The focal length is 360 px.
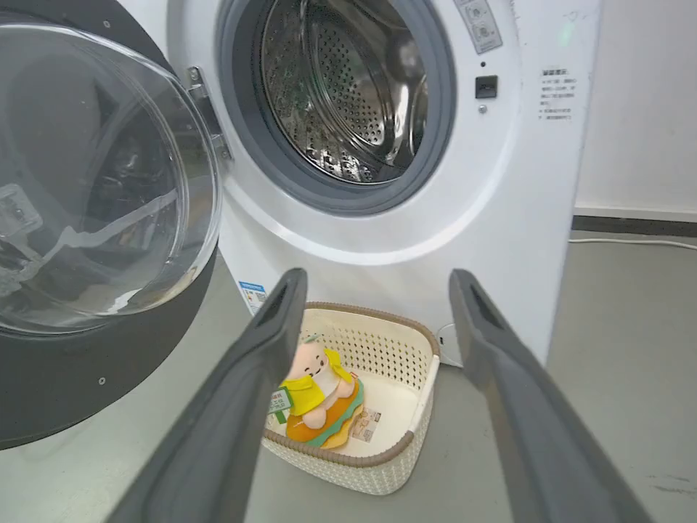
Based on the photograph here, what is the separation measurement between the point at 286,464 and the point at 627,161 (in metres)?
0.942

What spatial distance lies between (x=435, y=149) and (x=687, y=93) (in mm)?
638

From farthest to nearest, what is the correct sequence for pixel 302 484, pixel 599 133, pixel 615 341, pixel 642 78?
pixel 599 133 → pixel 642 78 → pixel 615 341 → pixel 302 484

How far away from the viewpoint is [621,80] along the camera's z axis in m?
0.709

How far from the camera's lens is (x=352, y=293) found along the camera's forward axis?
62.3cm

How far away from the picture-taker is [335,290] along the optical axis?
641 millimetres

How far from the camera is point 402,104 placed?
807 mm

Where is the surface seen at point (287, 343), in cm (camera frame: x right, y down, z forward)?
(-1.7, 2.3, 10.1)

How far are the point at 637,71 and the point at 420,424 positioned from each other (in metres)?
0.803

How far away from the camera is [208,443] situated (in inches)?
2.68

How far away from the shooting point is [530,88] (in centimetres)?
35.0

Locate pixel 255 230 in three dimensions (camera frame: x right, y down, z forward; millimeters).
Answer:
(-164, -57, 655)

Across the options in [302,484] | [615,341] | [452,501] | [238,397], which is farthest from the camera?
[615,341]

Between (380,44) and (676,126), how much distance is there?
638 mm

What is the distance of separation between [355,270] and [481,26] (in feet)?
1.165

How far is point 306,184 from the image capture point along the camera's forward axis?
591mm

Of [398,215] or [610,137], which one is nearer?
[398,215]

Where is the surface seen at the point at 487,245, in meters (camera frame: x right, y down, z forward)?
(0.182, -0.022, 0.459)

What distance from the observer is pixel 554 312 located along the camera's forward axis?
0.472m

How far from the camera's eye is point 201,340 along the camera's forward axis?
2.897 ft

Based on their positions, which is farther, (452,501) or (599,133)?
(599,133)

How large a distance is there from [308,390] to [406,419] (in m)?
0.177
